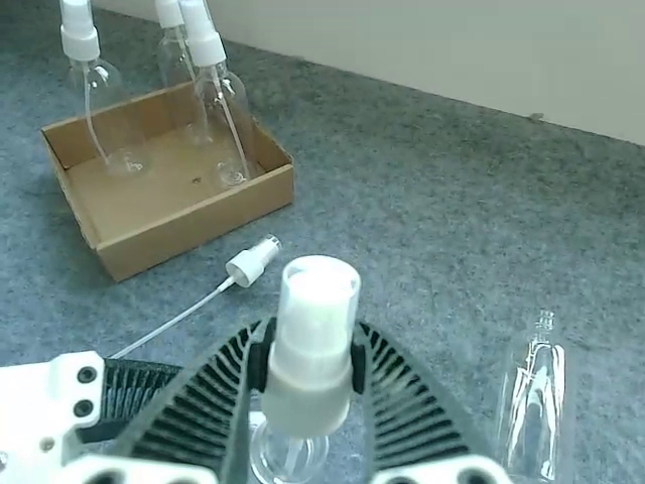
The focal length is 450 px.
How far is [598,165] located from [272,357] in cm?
40.3

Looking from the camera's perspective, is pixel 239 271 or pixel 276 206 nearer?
pixel 239 271

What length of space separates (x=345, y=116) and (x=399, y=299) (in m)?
0.215

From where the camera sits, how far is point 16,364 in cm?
28.8

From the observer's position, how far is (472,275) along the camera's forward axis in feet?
1.115

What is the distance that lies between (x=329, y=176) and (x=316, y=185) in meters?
0.014

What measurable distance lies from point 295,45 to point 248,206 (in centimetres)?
25.9

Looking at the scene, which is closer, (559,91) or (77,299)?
(77,299)

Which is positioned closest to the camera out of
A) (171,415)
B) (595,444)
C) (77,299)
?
(171,415)

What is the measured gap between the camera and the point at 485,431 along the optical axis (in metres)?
0.271

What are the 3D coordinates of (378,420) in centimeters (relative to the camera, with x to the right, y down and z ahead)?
(0.9, 3.6, 9.1)

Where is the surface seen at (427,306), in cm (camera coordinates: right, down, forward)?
(6.7, 4.5, 32.3)

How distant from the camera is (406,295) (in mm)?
327

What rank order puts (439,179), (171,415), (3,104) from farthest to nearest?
(3,104) → (439,179) → (171,415)

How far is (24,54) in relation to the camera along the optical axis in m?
0.511

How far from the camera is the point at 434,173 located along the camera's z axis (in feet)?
1.339

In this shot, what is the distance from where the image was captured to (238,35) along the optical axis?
1.770 ft

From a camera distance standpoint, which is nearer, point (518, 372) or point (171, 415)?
point (171, 415)

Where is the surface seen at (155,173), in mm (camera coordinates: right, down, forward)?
(-155, -59, 396)

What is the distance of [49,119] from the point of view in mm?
440

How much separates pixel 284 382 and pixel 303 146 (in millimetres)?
336

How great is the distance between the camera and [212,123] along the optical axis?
350 millimetres

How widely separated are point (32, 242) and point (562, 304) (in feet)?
1.302
